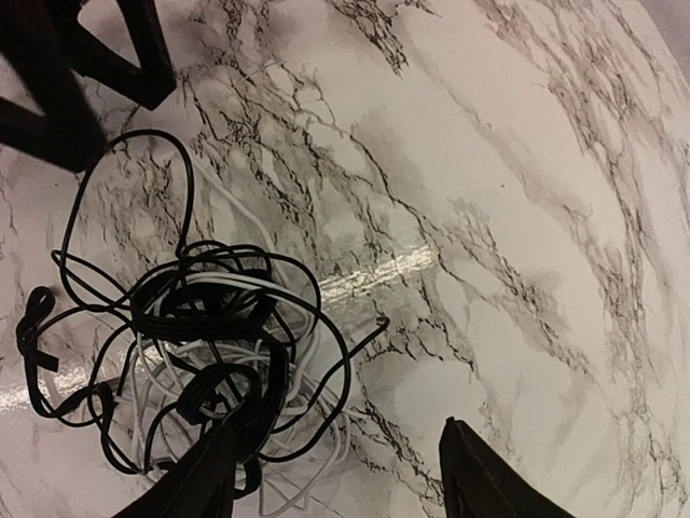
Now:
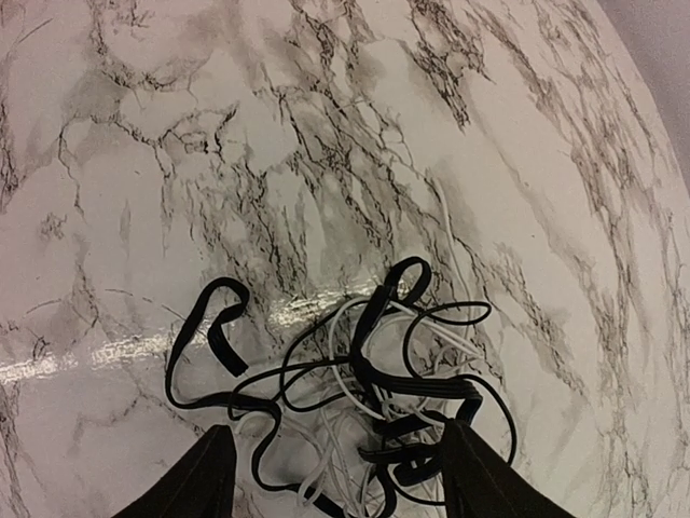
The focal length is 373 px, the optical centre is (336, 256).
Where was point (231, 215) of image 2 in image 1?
[138, 211]
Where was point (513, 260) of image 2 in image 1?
[477, 218]
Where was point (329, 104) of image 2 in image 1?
[235, 74]
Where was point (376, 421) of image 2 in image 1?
moved
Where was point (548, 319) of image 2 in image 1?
[531, 286]
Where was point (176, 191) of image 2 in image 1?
[89, 196]
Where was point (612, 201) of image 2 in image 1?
[609, 135]
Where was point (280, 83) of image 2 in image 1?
[184, 65]
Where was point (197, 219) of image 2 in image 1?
[109, 221]
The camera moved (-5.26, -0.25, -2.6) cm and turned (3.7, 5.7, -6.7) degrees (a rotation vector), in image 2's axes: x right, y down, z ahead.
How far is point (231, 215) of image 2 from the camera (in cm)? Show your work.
Match in image 1: (138, 211)
Lens distortion: too large to triangulate
Depth by eye ≈ 17.0 cm
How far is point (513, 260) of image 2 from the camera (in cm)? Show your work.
Match in image 1: (477, 218)
Lens distortion: too large to triangulate
Depth by eye ≈ 20.2 cm
